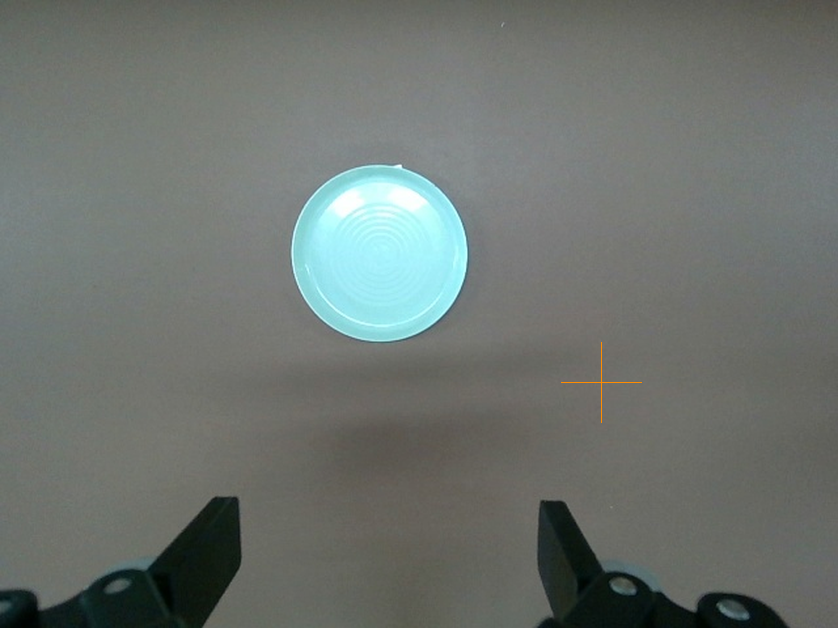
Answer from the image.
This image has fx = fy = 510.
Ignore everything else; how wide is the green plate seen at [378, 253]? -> Approx. 7.3 inches
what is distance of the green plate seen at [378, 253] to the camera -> Approx. 21.3 inches
